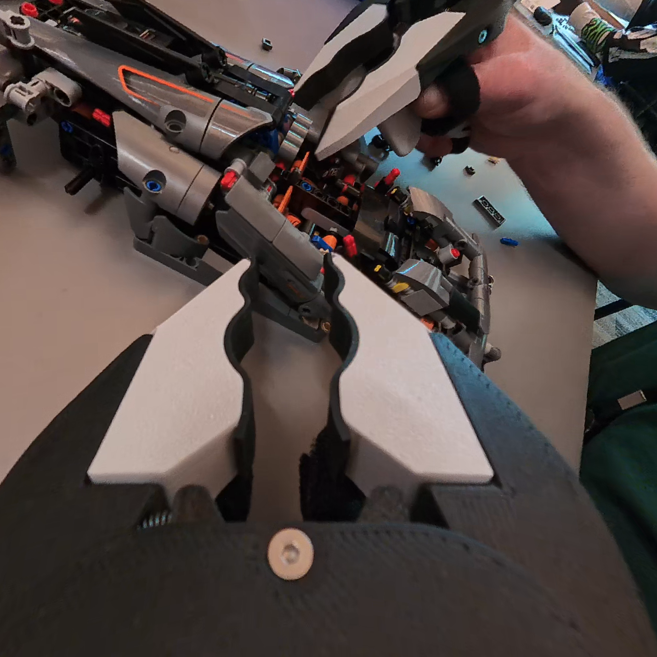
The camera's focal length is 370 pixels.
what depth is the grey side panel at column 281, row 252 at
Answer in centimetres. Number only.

14

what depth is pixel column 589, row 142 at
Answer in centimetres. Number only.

27

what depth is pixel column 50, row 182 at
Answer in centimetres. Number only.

15

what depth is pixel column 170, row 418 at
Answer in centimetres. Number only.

7

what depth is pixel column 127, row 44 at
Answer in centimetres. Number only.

13

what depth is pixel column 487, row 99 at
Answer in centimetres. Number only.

22

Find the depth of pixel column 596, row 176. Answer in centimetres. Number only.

30

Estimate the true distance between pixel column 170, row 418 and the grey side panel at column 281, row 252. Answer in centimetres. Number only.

9

